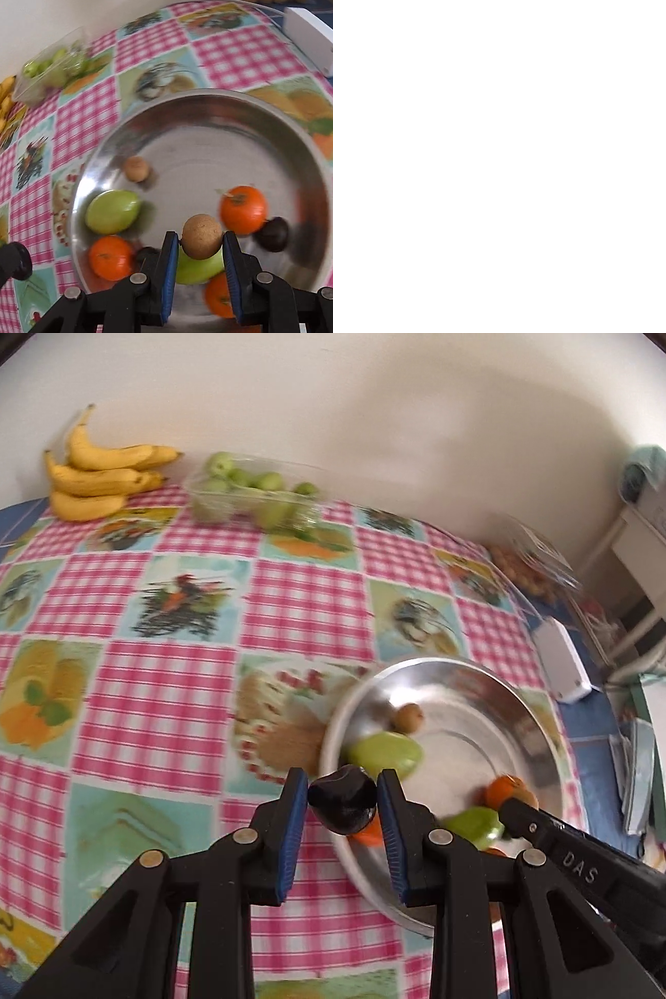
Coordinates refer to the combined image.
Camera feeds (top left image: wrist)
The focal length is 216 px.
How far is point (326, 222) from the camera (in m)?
0.134
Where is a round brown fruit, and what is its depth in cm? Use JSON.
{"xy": [201, 237], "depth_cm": 11.3}
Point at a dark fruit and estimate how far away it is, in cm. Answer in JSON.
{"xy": [273, 233], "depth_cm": 15.1}
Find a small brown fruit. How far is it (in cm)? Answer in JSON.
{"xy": [137, 168], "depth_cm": 19.6}
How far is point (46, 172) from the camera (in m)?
0.257
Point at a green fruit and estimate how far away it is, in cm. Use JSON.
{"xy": [113, 211], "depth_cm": 17.5}
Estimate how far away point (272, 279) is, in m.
0.076
